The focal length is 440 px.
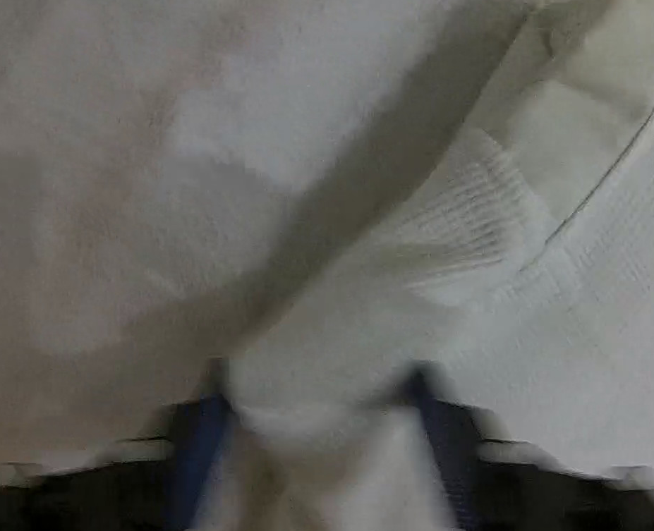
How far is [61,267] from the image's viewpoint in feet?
0.33

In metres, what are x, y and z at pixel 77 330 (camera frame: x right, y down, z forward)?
(-0.069, 0.018, 0.104)

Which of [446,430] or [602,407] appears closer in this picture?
[446,430]

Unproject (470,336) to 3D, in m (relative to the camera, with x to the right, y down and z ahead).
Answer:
(0.041, 0.020, 0.117)

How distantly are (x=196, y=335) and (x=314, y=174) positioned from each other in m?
0.05

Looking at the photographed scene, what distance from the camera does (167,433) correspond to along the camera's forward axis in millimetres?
79

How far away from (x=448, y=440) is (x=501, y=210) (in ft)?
0.17

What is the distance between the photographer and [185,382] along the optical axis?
115 mm

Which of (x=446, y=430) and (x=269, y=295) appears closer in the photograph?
(x=446, y=430)

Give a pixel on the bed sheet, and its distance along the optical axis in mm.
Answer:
[56,89], 92 mm

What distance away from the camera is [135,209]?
0.10 m

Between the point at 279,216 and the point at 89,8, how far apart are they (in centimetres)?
8.0

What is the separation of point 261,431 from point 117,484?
54mm

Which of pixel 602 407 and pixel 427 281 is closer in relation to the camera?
pixel 427 281

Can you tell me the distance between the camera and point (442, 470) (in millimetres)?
80

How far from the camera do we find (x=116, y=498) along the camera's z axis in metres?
0.06

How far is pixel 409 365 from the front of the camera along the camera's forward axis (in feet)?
0.36

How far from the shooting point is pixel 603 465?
14.4cm
